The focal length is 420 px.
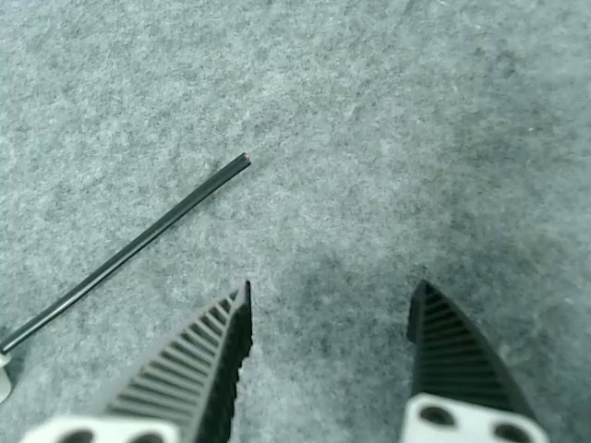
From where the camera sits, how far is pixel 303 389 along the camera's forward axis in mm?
150

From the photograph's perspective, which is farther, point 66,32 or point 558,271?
point 66,32

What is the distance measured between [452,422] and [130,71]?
214 mm

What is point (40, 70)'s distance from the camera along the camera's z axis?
231 mm

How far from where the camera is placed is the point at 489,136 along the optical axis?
0.16 m

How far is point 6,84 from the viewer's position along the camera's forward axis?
0.23m

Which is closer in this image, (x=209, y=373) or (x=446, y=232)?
(x=209, y=373)

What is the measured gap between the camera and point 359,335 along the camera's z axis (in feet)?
0.50

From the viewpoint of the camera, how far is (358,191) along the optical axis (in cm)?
16.8

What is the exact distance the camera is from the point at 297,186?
0.17m

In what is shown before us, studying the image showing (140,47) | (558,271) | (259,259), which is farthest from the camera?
(140,47)

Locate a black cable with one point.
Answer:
[130,250]

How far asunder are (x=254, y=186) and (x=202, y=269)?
41 millimetres

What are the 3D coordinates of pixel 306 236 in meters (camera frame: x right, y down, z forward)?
(0.005, 0.006, 0.168)

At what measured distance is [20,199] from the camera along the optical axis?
206 mm

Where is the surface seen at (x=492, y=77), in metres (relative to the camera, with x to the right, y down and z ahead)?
(0.081, -0.059, 0.170)

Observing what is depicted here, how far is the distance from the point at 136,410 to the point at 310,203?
0.11 m

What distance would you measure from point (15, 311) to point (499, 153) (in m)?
0.22
